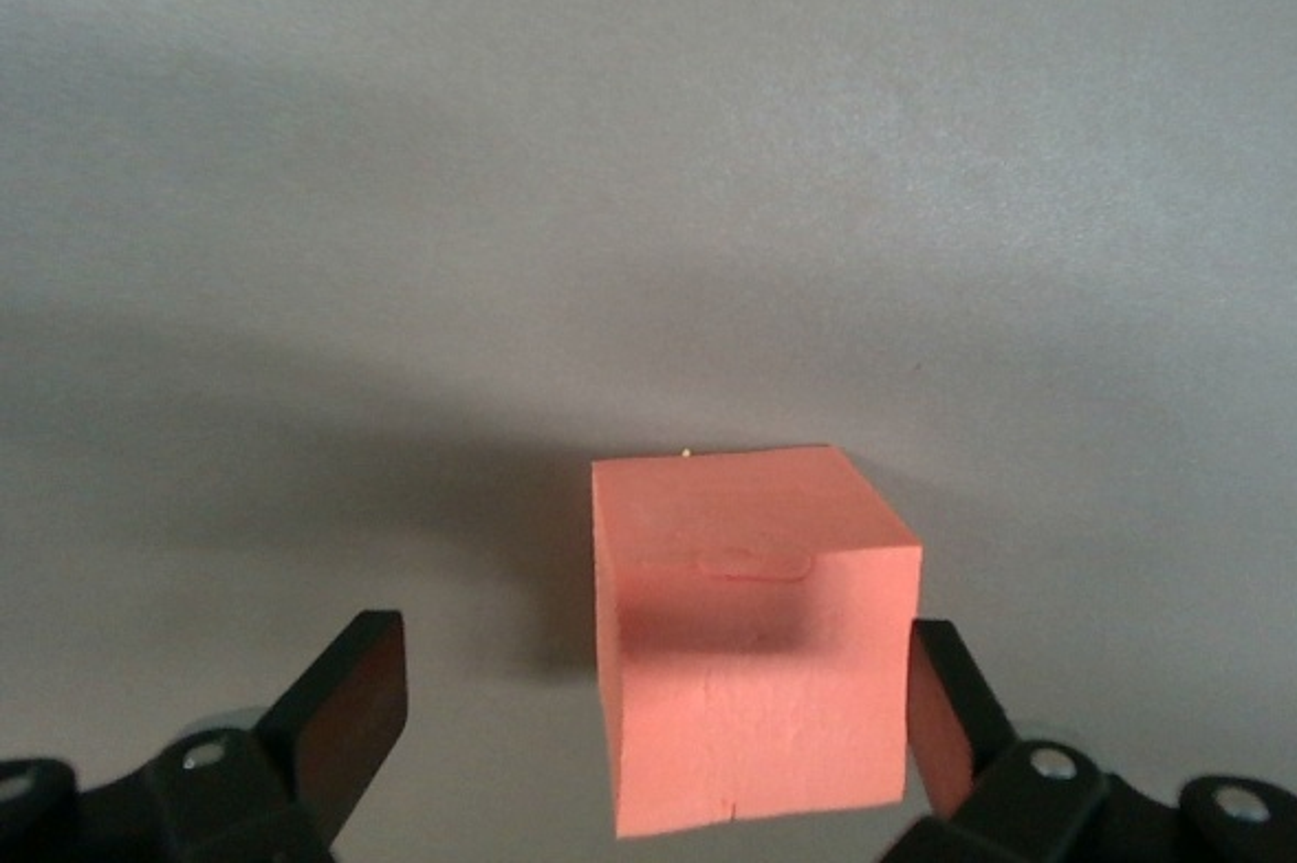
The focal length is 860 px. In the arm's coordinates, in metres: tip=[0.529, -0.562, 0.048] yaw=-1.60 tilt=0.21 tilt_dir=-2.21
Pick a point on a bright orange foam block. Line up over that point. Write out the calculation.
Bright orange foam block: pixel (756, 571)
Spot straight below the gripper: (658, 666)
Gap right in the picture ≈ 0.018 m
Gap up in the picture ≈ 0.022 m
Picture right, in the arm's axes = (cos(yaw), sin(yaw)) = (cos(-1.60), sin(-1.60)) = (-0.029, -1.000)
Picture up, in the arm's axes = (-sin(yaw), cos(yaw)) = (1.000, -0.029)
Move = gap right * picture right + gap up * picture up = 0.018 * (-0.029, -1.000) + 0.022 * (1.000, -0.029) = (0.021, -0.019) m
Target = tip + move = (0.529, -0.562) + (0.021, -0.019) = (0.550, -0.581) m
Length of the move = sqrt(0.021^2 + (-0.019)^2) = 0.028 m
Already lined up (within 0.02 m)? 0.028 >= 0.02, so no
